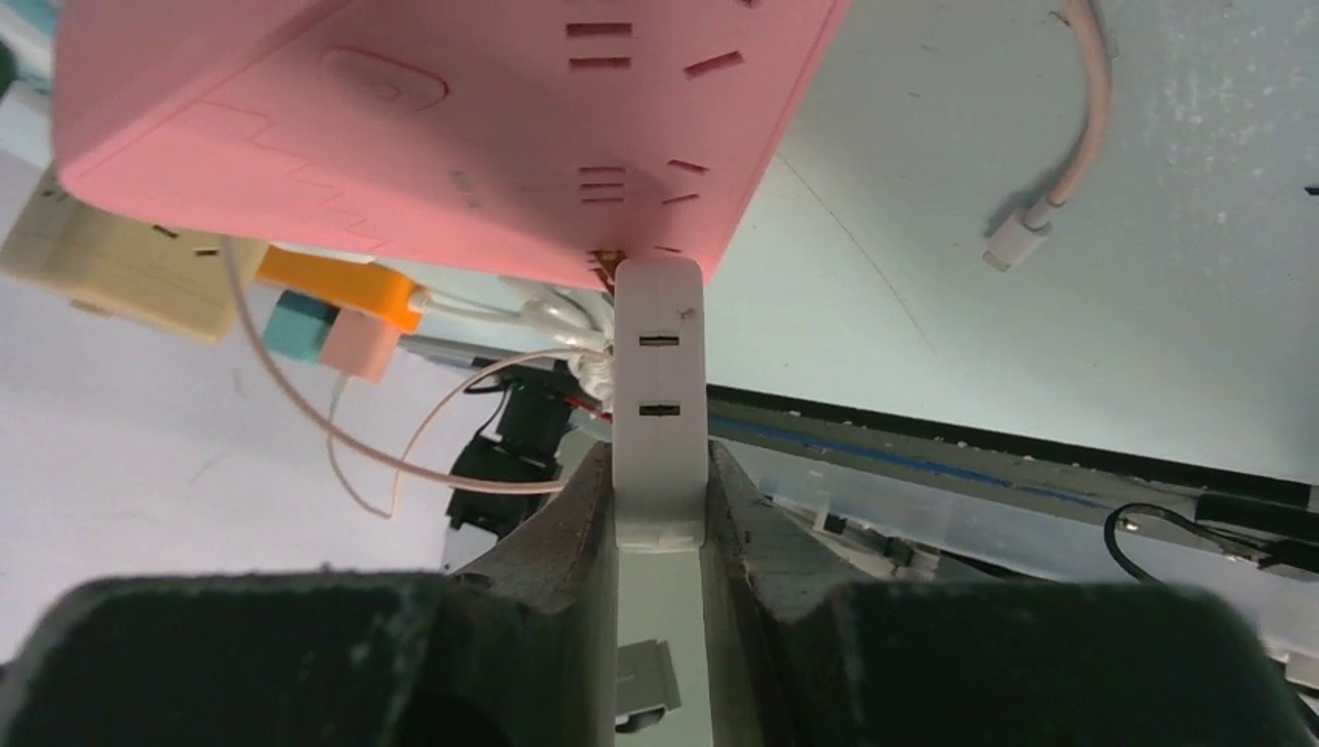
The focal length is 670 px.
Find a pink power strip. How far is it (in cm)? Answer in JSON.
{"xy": [496, 136], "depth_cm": 9.9}
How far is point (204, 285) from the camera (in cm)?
23.6
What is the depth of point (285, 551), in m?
0.797
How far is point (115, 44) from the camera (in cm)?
8.8
